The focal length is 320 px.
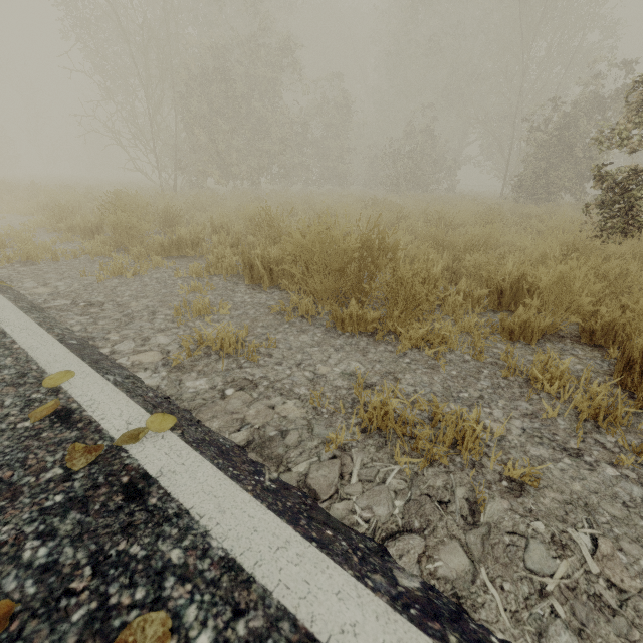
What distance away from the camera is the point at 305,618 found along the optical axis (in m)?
0.76

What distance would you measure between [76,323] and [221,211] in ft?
16.4

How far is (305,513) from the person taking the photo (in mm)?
1065

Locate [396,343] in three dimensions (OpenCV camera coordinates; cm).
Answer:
(56, 16, 241)

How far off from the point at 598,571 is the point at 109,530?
1498mm

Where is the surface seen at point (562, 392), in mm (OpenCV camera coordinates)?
(1335, 393, 1784)

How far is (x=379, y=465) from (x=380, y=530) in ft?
0.95

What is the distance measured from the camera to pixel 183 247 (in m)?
4.70

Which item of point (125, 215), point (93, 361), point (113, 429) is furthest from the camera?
point (125, 215)

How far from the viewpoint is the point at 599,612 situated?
2.98 ft

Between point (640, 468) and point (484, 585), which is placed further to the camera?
point (640, 468)

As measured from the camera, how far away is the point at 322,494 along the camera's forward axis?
1.20m

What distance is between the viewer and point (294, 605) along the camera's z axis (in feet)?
2.58

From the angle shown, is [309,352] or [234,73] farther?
[234,73]

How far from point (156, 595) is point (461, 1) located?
26135 mm

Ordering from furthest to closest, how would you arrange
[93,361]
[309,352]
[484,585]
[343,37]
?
[343,37], [309,352], [93,361], [484,585]

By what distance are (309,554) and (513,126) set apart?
19.8m

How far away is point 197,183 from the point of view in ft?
48.6

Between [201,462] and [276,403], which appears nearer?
[201,462]

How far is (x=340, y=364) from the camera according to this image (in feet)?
6.94

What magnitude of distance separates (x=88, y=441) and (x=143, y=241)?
453cm

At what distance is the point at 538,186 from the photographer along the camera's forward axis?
13.2 metres

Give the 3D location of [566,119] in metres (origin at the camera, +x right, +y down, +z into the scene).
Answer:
(9.27, -7.67, 12.18)
